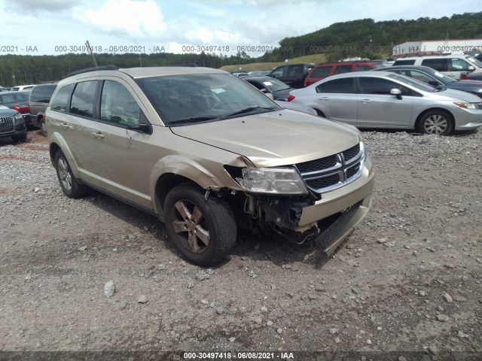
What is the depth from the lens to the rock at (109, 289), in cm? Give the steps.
Edge pixels: (110, 280), (109, 298)
Physical size across the line of sight ≈ 15.5 cm
Apparent size = sqrt((110 - 109)^2 + (298 - 280)^2) = 18 px
Focal length ≈ 370 px
Depth = focal length * physical size / apparent size = 370 * 15.5 / 18 = 318.6 cm
